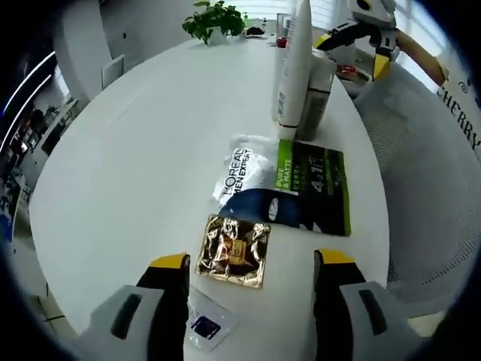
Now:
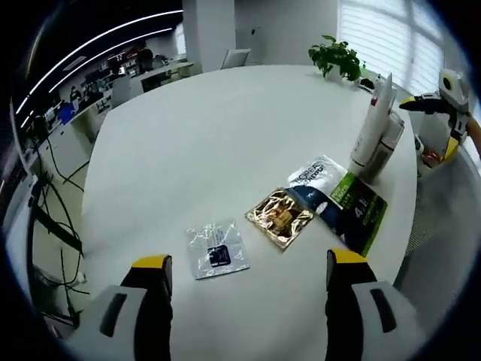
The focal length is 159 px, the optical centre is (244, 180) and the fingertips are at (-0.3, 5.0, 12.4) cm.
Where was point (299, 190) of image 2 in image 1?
[235, 204]
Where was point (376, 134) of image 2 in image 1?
[304, 82]
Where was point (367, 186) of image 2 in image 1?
[311, 145]
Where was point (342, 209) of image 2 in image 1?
[298, 194]
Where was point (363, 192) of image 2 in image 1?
[310, 155]
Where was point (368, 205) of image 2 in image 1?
[324, 168]
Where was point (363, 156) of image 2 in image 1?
[293, 115]
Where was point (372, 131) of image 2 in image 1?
[297, 80]
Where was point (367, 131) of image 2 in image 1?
[289, 84]
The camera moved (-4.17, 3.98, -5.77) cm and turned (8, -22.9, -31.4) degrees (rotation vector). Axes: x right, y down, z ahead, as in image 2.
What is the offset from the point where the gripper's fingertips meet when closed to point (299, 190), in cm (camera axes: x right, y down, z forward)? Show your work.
Same point in image 1: (235, 204)
Lens distortion: small
Without the rotation = (235, 204) rotated by (-8, 22.9, 31.4) degrees = (279, 237)
Disparity in y = 237 − 190 = 47 px
Pixels from centre = 237 − 180 = 57 px
Depth = (focal length × move down − pixels from centre × move ahead) / disparity = (159 × 3.98 − 57 × (-5.77)) / 47 = (632.82 − (-328.89)) / 47 = 961.71 / 47 = 20.5 cm
Right of the camera ≈ 7.4 cm
Down from the camera ≈ 1.4 cm
From the fingertips = (right, down, depth) − fingertips = (7.4, 1.4, 20.5) − (-0.3, 5.0, 12.4) = (7.7, -3.6, 8.1) cm
Between the fingers? no
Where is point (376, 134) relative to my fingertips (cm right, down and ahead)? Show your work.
Same point in image 1: (304, 82)
Lens distortion: too large to triangulate
Estimated depth ≈ 15.5 cm
Right of the camera ≈ 18.3 cm
Down from the camera ≈ -6.4 cm
From the fingertips = (right, down, depth) − fingertips = (18.3, -6.4, 15.5) − (-0.3, 5.0, 12.4) = (18.6, -11.4, 3.1) cm
Between the fingers? no
